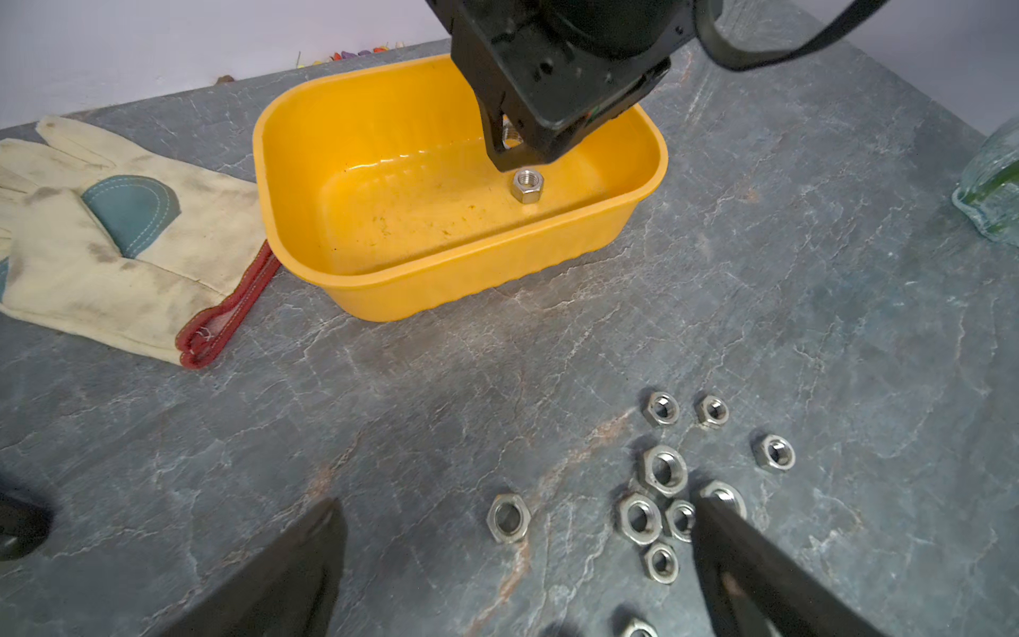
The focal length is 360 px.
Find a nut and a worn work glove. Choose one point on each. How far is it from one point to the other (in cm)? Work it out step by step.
Nut: at (663, 470), depth ≈ 20.9 cm
Worn work glove: at (139, 264), depth ≈ 22.9 cm
Difference in the image plane ≈ 34.7 cm
Depth difference = 22.9 − 20.9 = 2.0 cm
Straight-line distance = √(difference in the image plane² + depth difference²) = √(34.7² + 2.0²) = 34.8 cm
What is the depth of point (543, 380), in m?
0.229
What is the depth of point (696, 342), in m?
0.249
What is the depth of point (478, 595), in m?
0.178
